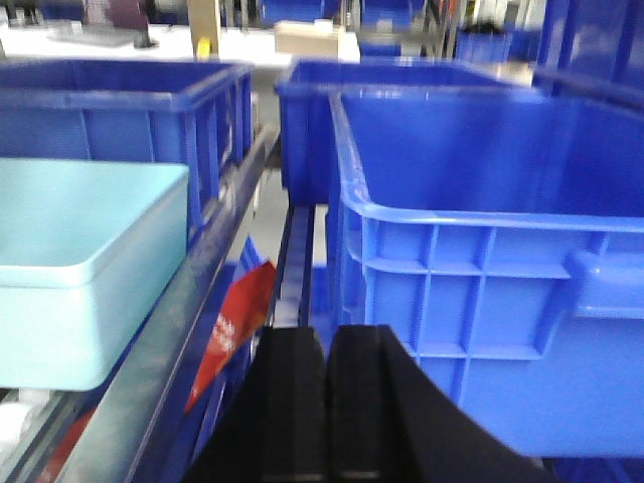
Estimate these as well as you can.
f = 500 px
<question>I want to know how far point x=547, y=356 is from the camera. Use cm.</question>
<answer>27.9 cm</answer>
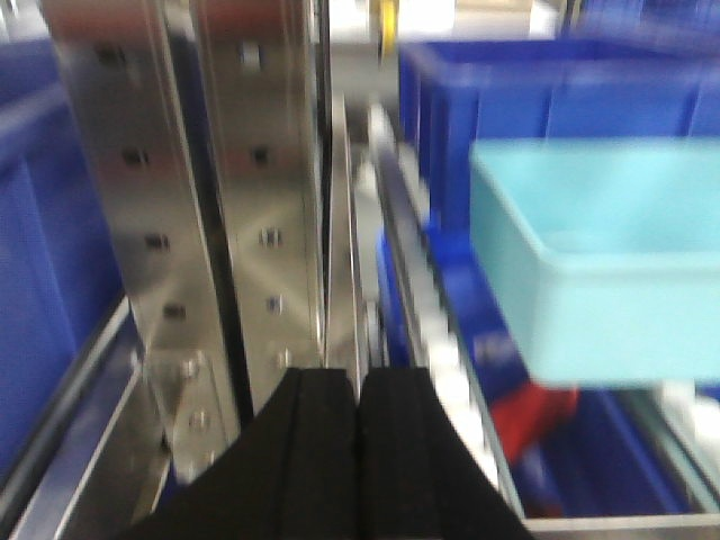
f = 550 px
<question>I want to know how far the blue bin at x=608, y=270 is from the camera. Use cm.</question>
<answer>31.3 cm</answer>
